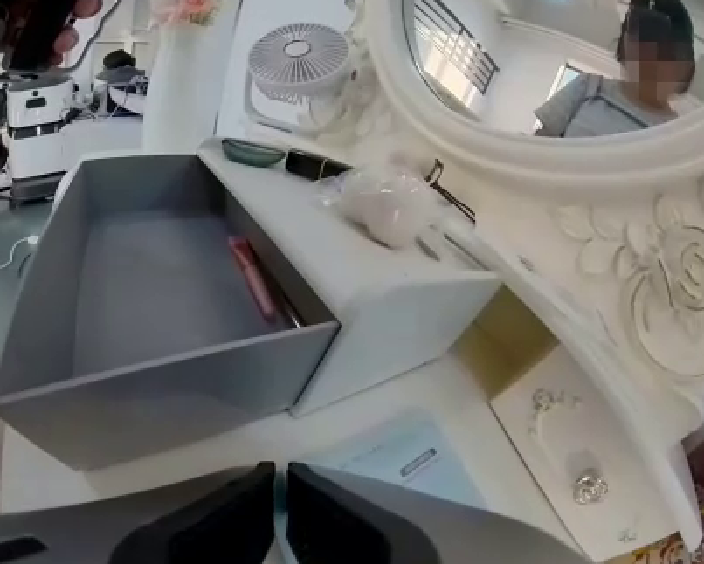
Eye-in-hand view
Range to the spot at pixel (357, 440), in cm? Roughly 12.5 cm
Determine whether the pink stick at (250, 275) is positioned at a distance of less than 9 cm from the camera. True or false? False
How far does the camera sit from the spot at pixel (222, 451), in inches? Roughly 3.6 in
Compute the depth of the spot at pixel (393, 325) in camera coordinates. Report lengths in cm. Roughly 11.6 cm
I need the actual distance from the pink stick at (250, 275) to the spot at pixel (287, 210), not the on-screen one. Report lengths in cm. Roughly 5.6 cm
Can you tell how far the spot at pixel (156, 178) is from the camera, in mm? Roughly 201 mm
